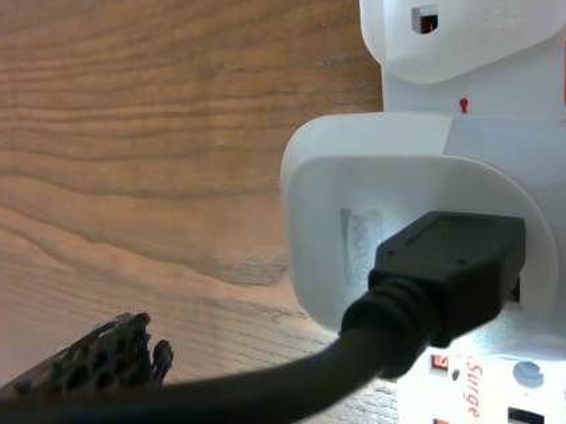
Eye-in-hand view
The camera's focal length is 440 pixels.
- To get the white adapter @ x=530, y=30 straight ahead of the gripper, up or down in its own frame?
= up
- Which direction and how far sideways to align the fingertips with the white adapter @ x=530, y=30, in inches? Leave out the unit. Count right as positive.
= 1.5
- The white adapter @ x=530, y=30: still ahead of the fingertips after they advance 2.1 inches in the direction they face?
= no
